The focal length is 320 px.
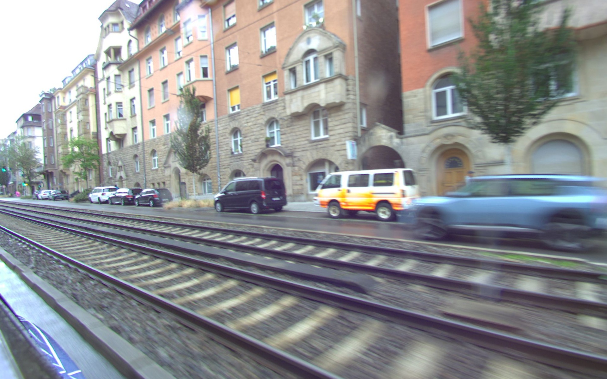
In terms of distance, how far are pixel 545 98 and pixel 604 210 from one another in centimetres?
518

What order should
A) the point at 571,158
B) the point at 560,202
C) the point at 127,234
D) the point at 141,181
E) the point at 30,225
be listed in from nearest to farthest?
the point at 560,202, the point at 127,234, the point at 571,158, the point at 30,225, the point at 141,181

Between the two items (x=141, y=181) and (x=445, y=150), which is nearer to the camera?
(x=445, y=150)

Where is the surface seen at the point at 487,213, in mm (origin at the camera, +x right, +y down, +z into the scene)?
(4222, 540, 7044)

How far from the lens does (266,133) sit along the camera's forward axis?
22.8m

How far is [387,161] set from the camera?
21.1 meters

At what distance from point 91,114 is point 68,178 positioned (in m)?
16.7

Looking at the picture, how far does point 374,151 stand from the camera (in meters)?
19.7

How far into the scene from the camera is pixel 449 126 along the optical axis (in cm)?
1465

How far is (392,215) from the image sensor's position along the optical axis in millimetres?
11685

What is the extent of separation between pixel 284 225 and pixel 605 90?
40.7ft

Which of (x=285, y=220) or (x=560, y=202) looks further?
(x=285, y=220)

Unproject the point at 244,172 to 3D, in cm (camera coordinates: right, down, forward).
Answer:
(-419, -120, 2418)

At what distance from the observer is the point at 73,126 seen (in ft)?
170

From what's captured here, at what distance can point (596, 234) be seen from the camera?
5.93 metres

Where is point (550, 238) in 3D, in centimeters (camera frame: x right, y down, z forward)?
(512, 99, 641)

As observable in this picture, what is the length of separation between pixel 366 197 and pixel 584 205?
6.88m

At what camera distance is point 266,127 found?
2280 cm

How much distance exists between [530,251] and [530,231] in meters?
0.81

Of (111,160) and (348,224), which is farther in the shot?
(111,160)

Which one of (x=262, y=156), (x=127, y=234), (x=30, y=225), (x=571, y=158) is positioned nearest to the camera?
(x=127, y=234)

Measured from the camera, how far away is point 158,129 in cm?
3299

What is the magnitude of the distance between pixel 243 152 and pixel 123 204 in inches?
494
